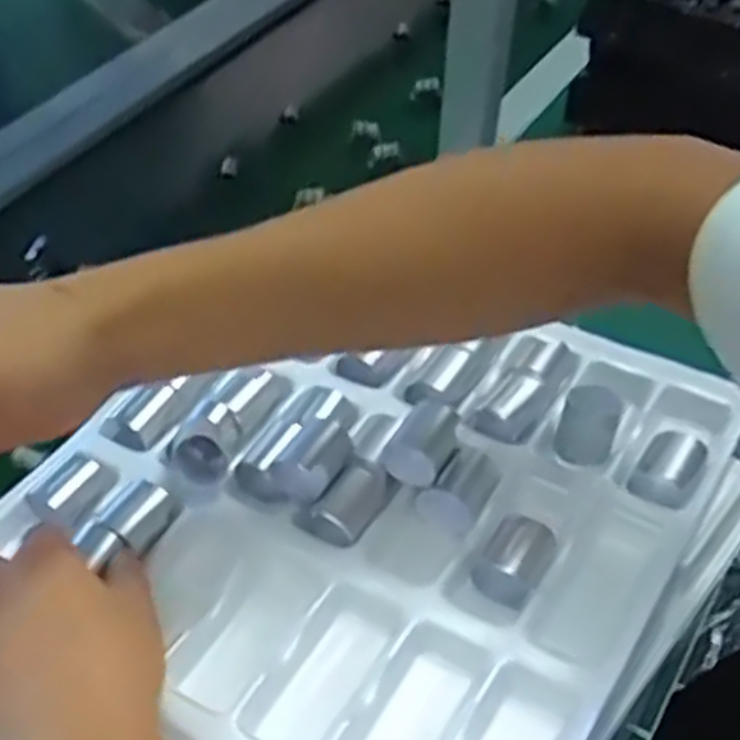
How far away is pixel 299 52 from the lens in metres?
1.120

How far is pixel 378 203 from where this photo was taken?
377 mm

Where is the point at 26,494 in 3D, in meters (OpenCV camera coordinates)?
(-0.182, 0.065, 0.459)

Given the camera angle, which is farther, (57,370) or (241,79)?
(241,79)

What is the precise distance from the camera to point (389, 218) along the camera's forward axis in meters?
0.378

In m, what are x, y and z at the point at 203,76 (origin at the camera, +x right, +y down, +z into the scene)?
(-0.202, -0.337, 1.135)

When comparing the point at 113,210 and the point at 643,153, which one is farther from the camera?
the point at 113,210

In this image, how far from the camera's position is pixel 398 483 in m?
0.469

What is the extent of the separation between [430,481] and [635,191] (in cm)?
16.4

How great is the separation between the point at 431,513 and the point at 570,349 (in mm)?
146

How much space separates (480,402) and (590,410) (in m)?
0.058

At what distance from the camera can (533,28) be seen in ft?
3.617

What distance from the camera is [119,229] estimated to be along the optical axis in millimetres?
1218

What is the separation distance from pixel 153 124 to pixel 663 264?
89.7 cm

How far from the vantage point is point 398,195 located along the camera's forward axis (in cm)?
37.8

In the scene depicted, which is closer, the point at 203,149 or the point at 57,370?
the point at 57,370

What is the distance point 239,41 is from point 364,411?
2.374 ft

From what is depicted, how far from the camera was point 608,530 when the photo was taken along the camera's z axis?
0.464 meters

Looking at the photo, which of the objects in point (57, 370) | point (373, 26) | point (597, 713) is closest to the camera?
point (57, 370)

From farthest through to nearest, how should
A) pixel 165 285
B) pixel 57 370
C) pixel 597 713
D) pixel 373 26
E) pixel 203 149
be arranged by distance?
pixel 203 149 → pixel 373 26 → pixel 597 713 → pixel 165 285 → pixel 57 370

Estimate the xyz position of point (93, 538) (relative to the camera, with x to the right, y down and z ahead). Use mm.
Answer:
(-138, 84, 432)

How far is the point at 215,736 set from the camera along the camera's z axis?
1.187 feet

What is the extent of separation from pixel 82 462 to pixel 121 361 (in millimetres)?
145
